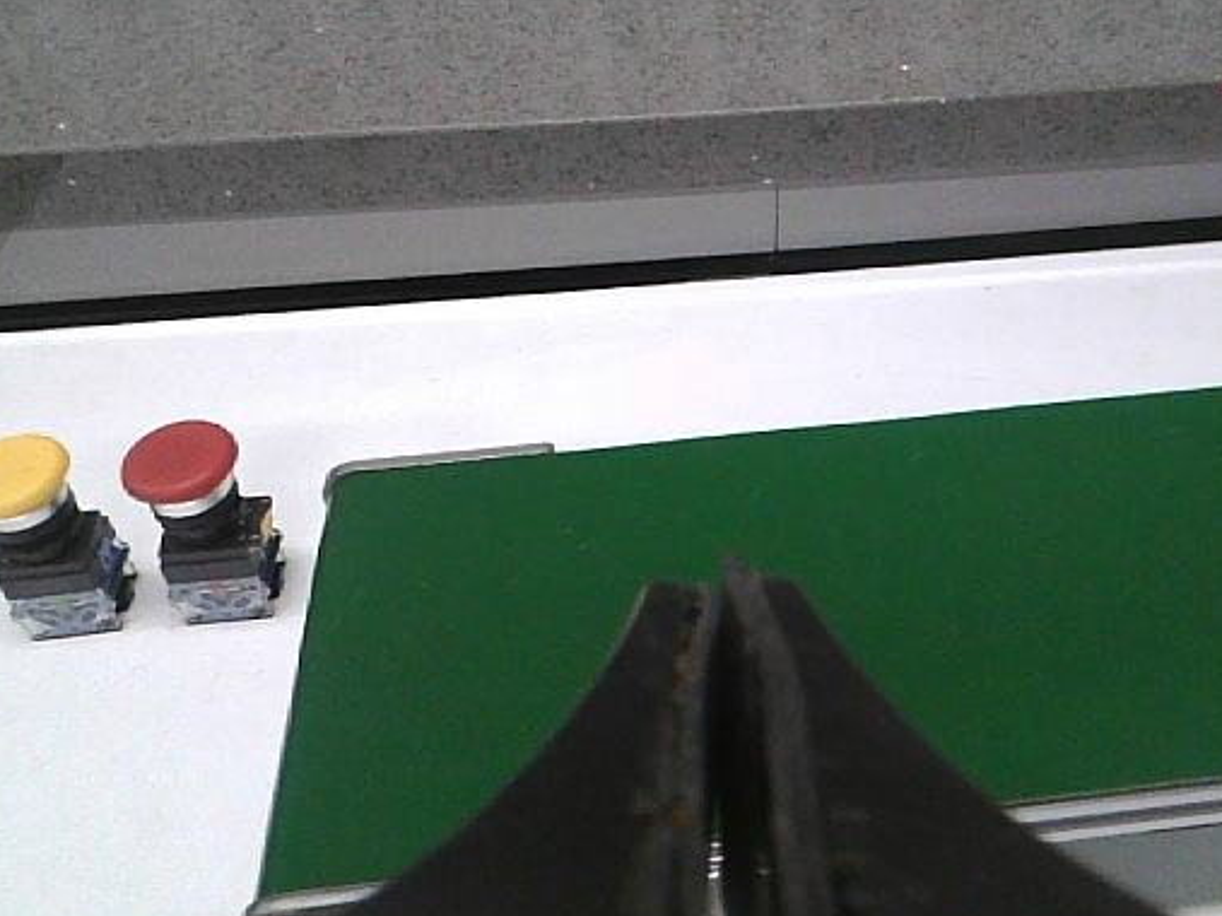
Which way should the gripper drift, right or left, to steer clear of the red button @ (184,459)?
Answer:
right
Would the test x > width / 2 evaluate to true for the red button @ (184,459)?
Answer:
no
